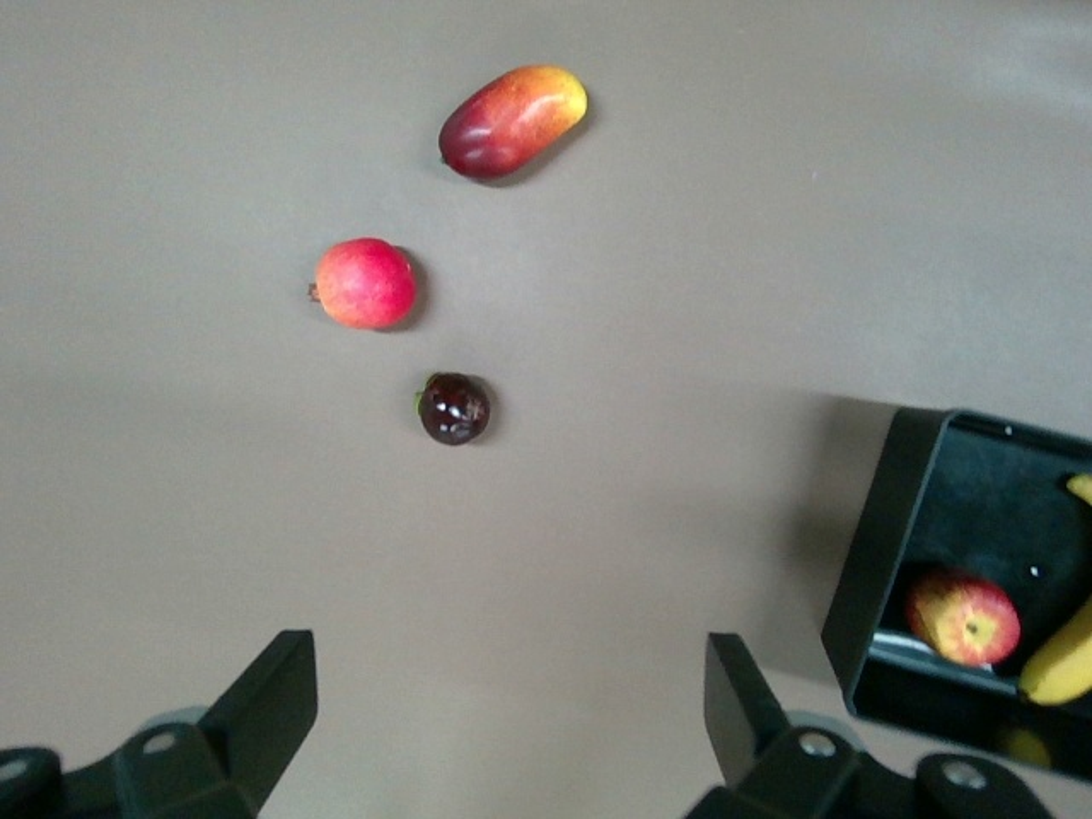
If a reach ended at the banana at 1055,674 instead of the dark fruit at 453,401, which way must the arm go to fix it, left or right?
Left
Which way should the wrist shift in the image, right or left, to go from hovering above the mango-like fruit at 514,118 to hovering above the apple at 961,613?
Right
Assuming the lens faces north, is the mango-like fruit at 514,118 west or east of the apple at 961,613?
West
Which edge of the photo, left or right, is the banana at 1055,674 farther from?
Left
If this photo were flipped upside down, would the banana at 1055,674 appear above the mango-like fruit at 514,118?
Yes
